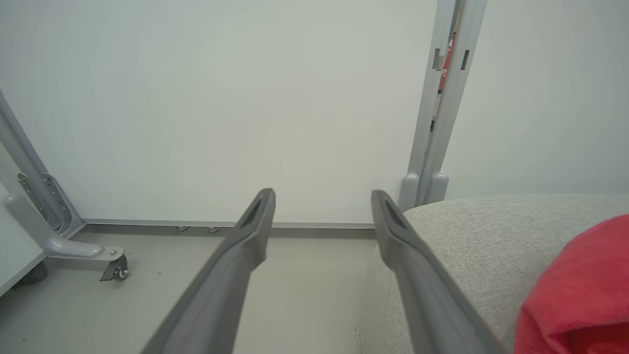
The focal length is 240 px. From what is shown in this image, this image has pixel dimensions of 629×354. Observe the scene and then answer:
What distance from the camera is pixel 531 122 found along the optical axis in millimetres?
497

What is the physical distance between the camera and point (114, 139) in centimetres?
59.6

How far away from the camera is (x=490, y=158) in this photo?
1.811 ft

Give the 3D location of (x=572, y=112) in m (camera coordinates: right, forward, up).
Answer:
(0.536, 0.477, 0.170)

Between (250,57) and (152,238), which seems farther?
(152,238)

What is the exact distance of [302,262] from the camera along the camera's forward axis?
696 millimetres

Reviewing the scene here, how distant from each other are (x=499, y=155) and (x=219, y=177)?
68.1cm

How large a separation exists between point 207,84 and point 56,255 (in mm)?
647

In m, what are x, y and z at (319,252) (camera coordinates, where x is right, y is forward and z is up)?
(0.012, 0.728, -0.174)

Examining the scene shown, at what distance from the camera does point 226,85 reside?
50.7 cm

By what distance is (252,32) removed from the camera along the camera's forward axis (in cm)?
45.1

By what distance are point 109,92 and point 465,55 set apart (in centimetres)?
75.1

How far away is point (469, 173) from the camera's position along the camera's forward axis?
0.578 meters

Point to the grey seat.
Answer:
(471,236)

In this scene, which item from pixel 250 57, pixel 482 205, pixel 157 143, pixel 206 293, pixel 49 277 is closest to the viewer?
pixel 206 293

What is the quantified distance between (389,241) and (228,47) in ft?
1.722

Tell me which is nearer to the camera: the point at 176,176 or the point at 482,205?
the point at 482,205

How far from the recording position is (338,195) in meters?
0.645
